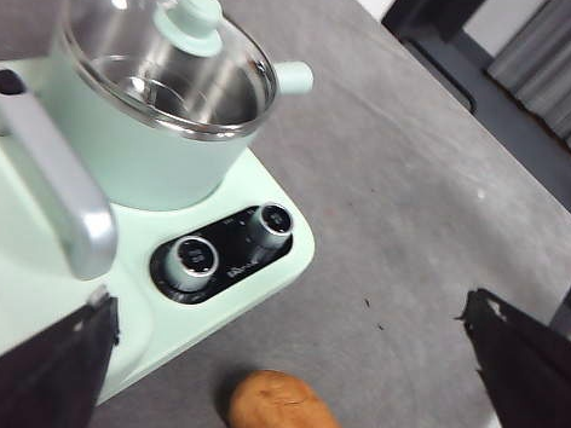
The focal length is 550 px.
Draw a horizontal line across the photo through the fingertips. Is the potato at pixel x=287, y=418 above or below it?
Below.

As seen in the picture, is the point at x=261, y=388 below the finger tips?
Yes.

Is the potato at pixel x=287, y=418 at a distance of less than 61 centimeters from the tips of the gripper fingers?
Yes.

